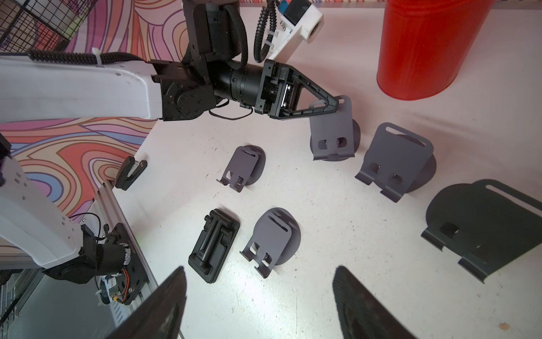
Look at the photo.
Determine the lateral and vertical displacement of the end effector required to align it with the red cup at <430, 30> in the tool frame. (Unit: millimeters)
187 mm right; 123 mm up

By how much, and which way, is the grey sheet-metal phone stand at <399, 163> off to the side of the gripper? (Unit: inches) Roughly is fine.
7 in right

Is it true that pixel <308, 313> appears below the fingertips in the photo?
yes

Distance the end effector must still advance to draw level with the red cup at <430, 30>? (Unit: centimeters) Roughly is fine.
approx. 19 cm

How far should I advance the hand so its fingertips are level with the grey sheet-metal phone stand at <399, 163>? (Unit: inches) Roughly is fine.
approx. 6 in

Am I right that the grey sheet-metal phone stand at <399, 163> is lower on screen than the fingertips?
no

